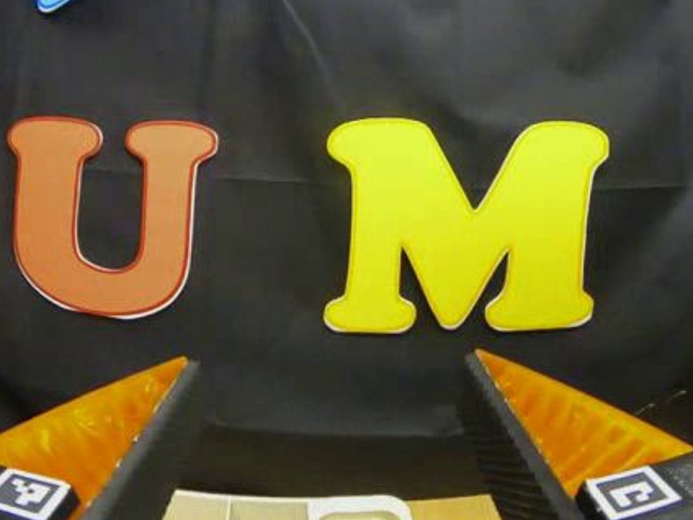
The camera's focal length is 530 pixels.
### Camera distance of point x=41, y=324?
around 45.2 centimetres

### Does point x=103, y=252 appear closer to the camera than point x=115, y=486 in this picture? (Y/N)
N

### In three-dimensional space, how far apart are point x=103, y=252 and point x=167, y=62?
around 20.0 centimetres

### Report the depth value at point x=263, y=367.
around 48.5 centimetres

